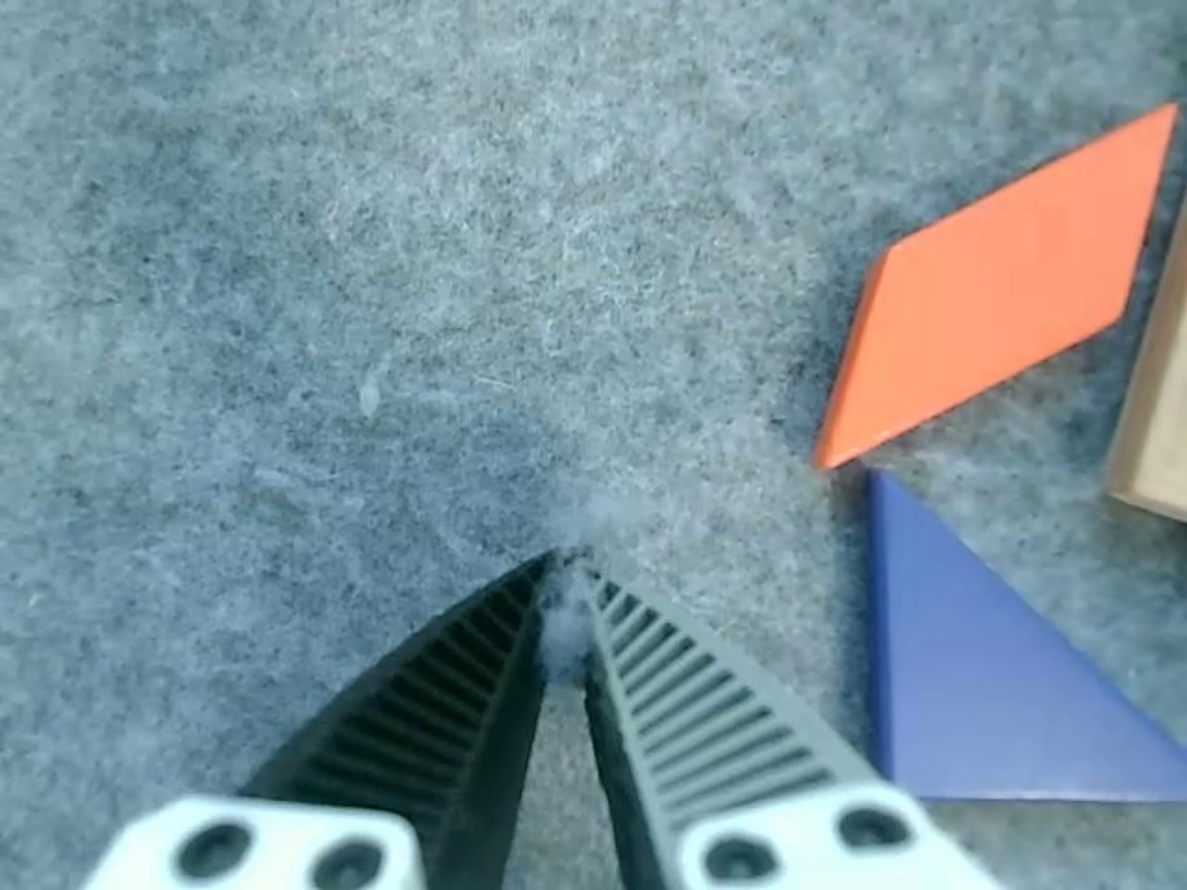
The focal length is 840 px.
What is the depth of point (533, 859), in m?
0.130
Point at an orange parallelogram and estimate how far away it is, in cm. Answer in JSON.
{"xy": [1002, 279], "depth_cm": 12.1}
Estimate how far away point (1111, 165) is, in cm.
12.2
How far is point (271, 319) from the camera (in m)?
0.138
